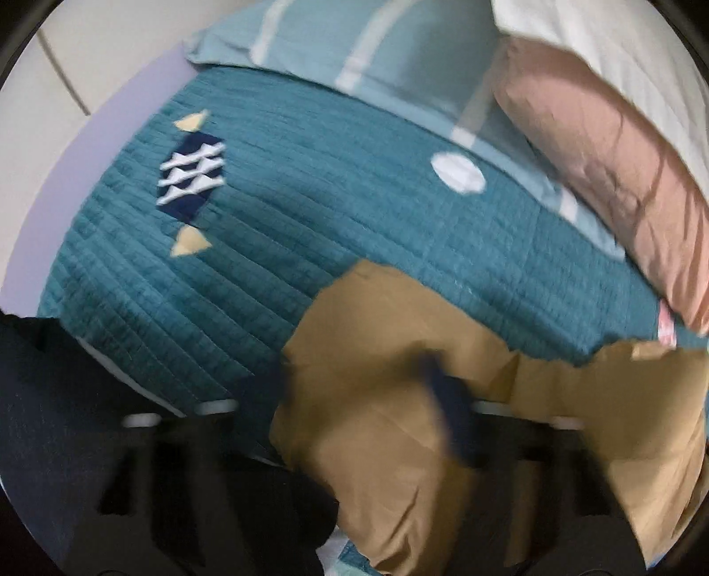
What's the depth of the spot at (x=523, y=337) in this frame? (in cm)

15.0 centimeters

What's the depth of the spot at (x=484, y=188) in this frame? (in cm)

17.6 centimeters

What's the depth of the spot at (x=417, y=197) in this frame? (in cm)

17.4 centimeters

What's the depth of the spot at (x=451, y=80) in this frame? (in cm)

15.8 centimeters

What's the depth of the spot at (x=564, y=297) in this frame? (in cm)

15.6 centimeters

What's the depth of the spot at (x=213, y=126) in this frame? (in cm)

19.6 centimeters

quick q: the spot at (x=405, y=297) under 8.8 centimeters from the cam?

No

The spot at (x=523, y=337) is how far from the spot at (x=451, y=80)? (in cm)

20.0 centimeters

